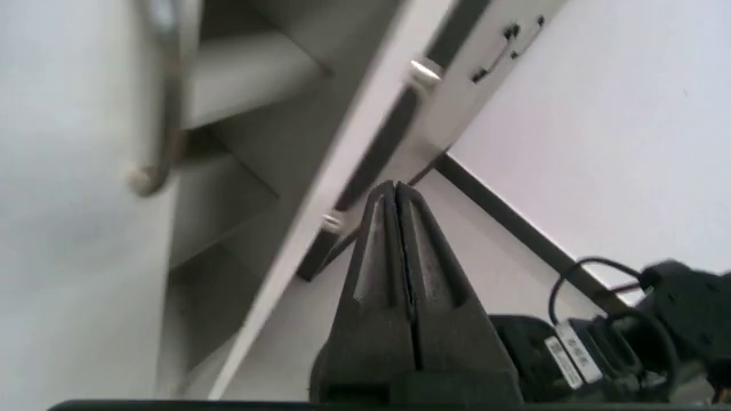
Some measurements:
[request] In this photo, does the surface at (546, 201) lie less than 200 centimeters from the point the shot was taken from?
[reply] Yes
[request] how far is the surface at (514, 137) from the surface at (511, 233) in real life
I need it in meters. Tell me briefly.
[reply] Between the surface at (511, 233) and the surface at (514, 137), the distance is 0.315 meters.
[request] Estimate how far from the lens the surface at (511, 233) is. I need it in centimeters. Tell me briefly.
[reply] The distance between the lens and the surface at (511, 233) is 118.3 centimeters.
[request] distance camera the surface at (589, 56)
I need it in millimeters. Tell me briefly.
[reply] Relative to the camera, the surface at (589, 56) sits at a depth of 861 millimeters.
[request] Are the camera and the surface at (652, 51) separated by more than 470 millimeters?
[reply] Yes
